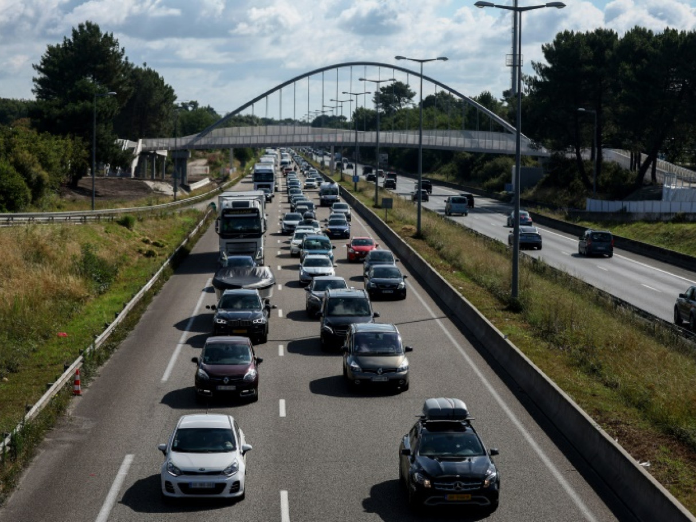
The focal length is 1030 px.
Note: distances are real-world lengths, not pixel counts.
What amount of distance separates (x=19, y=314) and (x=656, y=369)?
2226 centimetres

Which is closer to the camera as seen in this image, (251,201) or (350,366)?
(350,366)

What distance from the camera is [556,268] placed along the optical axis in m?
51.5

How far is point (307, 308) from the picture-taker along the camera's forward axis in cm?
3843

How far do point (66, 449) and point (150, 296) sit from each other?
22.2 m

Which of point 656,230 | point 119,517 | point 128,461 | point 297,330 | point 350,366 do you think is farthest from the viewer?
point 656,230

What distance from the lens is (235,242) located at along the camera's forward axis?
49.8m

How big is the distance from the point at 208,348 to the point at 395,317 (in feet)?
44.2

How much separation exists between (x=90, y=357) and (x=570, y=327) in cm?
1529

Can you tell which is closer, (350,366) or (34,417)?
(34,417)

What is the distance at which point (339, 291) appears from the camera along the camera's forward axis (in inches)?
1338

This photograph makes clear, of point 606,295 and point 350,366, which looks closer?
point 350,366

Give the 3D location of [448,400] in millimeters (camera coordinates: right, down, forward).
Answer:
(1816, 2502, 18417)

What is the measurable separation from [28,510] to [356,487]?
218 inches

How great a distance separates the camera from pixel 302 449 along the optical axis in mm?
20669

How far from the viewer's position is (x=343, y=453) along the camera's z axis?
66.8 ft

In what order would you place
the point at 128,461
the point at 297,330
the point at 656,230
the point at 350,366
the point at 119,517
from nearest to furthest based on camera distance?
1. the point at 119,517
2. the point at 128,461
3. the point at 350,366
4. the point at 297,330
5. the point at 656,230

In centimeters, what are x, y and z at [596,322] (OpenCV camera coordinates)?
(818, 203, 3365)

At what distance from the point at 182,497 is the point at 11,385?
11.8m

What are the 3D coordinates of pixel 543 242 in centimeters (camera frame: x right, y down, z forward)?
(1400, -134, 7340)

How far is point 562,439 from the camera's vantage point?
70.9 ft

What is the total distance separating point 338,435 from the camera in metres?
21.9

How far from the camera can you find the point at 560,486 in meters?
18.2
